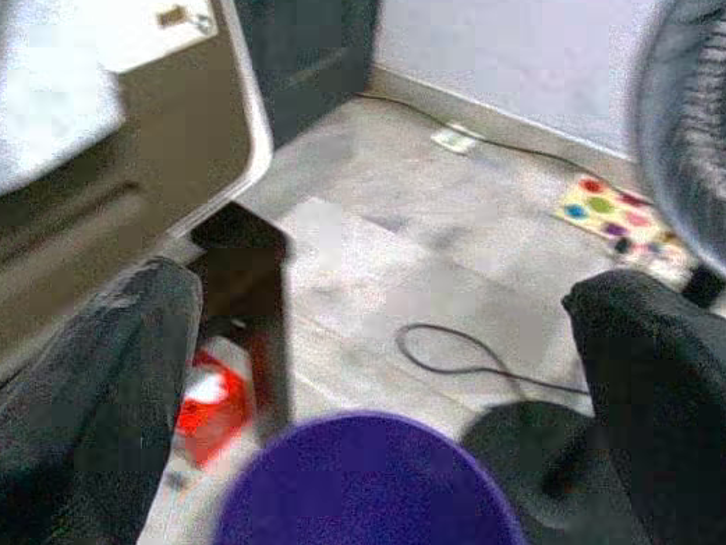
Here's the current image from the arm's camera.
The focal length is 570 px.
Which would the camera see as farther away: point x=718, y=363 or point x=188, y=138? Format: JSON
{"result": "point x=188, y=138"}
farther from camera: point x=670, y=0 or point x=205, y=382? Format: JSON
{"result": "point x=205, y=382"}
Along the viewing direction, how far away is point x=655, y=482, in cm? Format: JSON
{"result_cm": 8.0}
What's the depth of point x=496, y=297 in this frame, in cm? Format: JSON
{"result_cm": 111.5}
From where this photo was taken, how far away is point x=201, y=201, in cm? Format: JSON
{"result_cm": 42.3}
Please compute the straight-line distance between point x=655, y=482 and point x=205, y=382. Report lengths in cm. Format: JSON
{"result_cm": 78.5}
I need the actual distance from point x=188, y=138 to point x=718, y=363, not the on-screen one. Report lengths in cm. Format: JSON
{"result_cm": 37.7}
